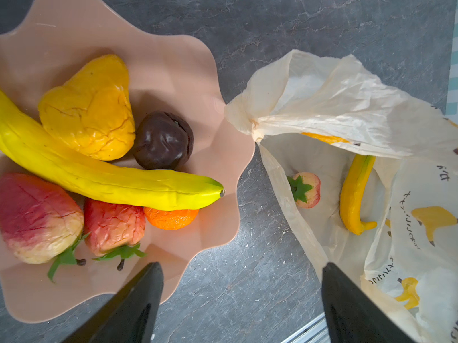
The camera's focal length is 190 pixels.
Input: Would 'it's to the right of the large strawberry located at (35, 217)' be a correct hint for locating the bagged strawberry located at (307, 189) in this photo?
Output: yes
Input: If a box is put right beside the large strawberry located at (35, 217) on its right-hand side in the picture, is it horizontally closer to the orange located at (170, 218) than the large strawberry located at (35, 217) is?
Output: yes
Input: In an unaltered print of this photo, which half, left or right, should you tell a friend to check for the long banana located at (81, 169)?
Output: left
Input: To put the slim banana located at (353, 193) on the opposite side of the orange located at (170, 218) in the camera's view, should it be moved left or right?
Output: left
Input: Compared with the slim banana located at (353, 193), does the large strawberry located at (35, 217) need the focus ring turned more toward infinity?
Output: no
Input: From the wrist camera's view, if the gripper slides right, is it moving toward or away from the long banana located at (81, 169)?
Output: away from
